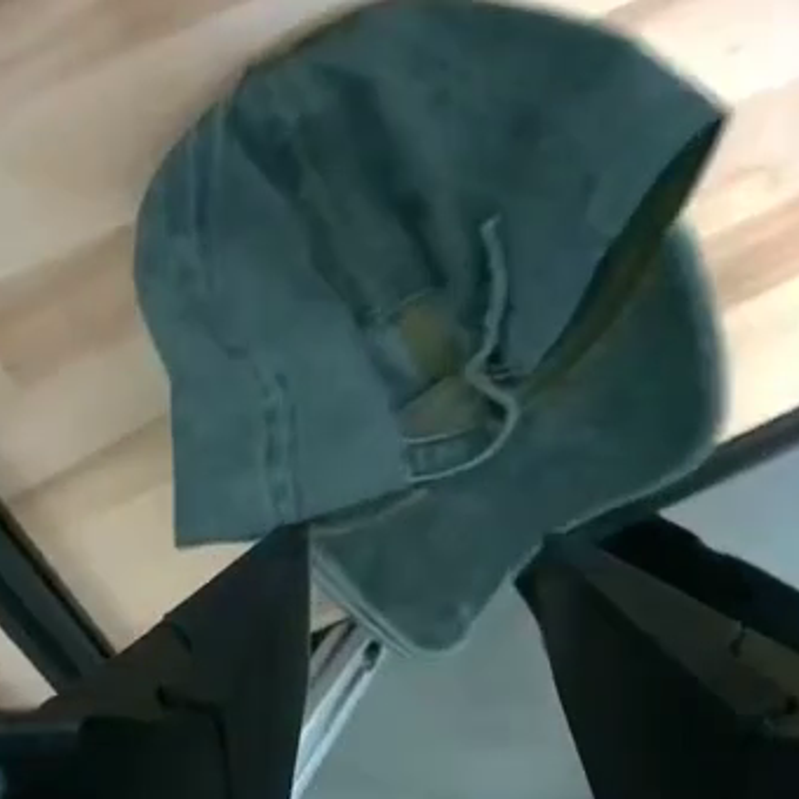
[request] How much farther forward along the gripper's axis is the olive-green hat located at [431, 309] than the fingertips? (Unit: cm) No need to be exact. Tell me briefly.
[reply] 16 cm forward.
